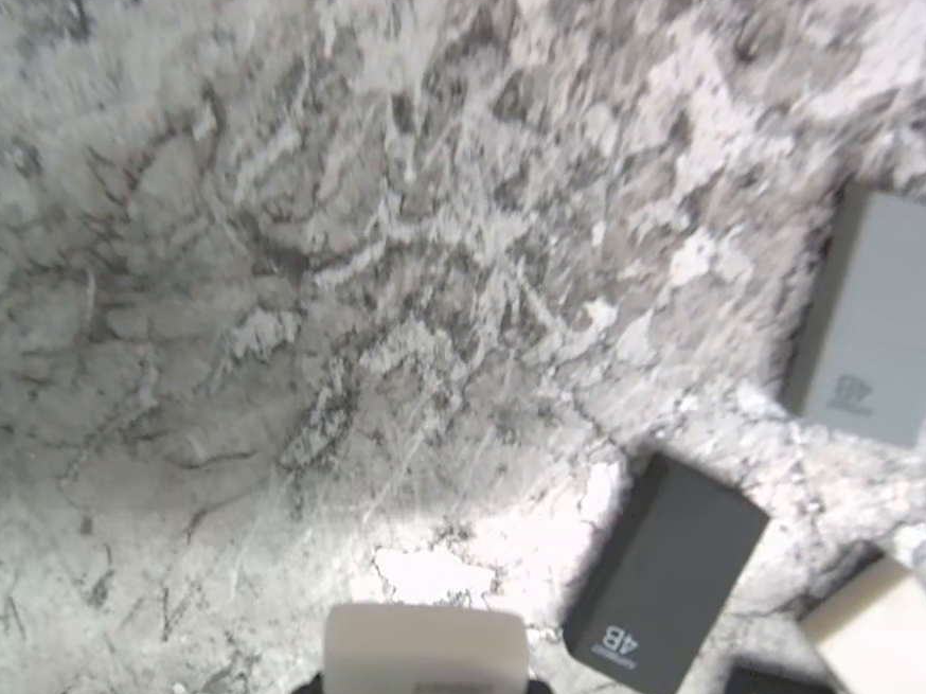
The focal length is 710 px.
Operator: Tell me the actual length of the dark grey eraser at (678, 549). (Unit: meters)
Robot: 0.044
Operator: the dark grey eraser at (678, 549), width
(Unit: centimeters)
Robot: 2.6
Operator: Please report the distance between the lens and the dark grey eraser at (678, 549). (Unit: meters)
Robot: 0.145
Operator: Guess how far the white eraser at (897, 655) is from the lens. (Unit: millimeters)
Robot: 147
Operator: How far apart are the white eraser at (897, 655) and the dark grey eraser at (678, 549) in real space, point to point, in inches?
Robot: 2.0
